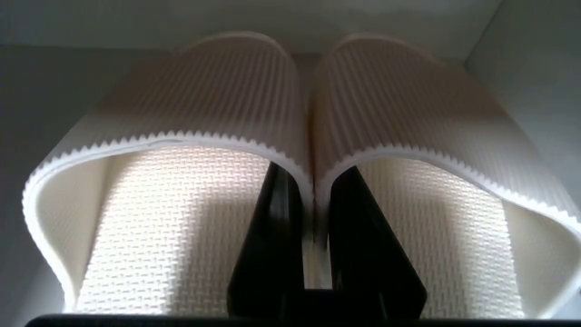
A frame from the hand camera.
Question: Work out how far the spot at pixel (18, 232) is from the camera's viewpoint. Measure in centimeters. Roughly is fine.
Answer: Close to 22 centimeters.

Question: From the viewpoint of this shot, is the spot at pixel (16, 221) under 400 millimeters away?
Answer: Yep.

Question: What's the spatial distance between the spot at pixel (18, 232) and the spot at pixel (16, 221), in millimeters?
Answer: Somewhere around 9 millimeters.

